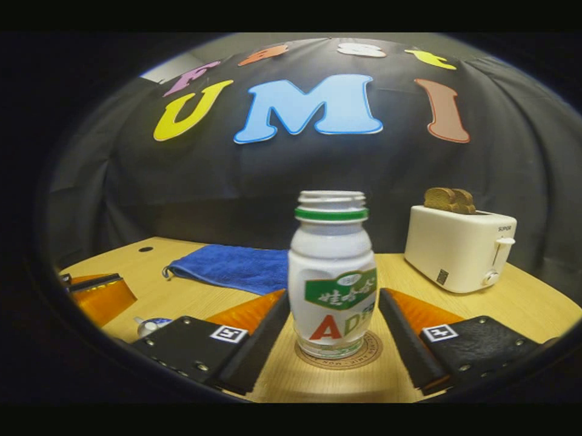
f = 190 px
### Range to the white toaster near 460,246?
Somewhere near 17.1 cm.

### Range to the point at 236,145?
Somewhere near 43.7 cm.

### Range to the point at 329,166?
Somewhere near 39.4 cm.

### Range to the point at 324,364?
Somewhere near 11.0 cm.

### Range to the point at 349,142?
Somewhere near 36.7 cm.

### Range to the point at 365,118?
Somewhere near 34.0 cm.

